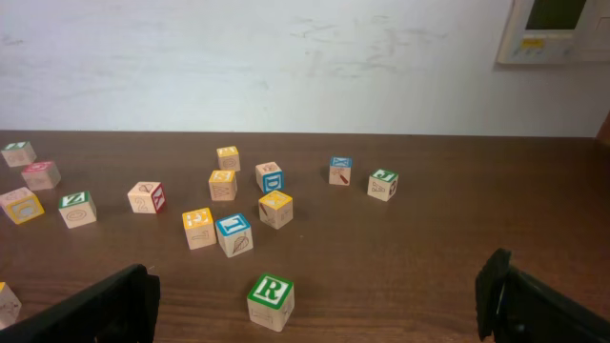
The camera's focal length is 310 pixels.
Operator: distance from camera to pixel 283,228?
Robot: Its depth is about 37.3 cm.
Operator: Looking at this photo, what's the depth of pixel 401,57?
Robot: About 55.0 cm from the camera.
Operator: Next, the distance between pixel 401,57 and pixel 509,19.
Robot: Somewhere around 18.3 cm.
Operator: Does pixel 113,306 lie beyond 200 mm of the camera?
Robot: nope
